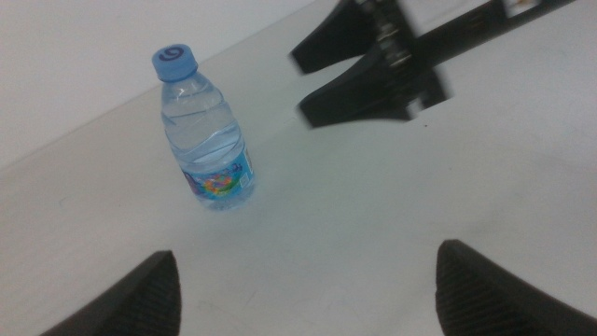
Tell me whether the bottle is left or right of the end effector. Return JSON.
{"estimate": "left"}

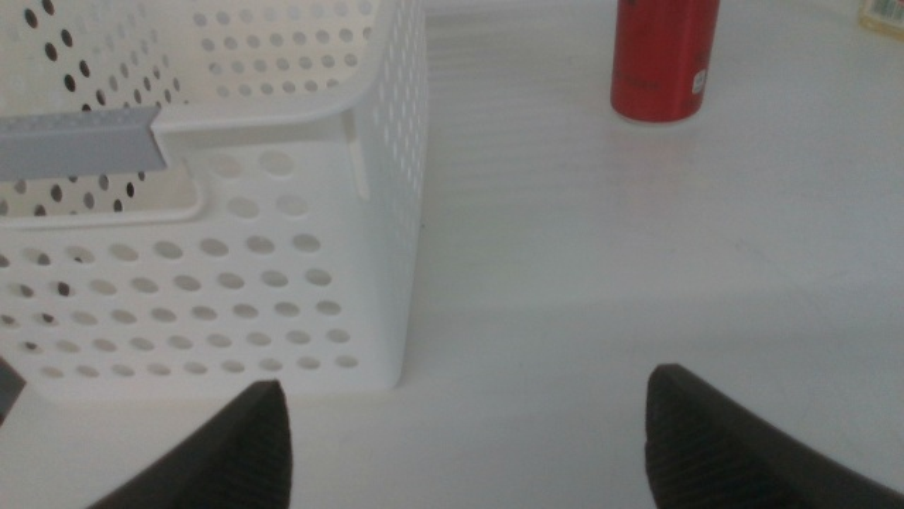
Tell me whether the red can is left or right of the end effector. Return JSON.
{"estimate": "right"}

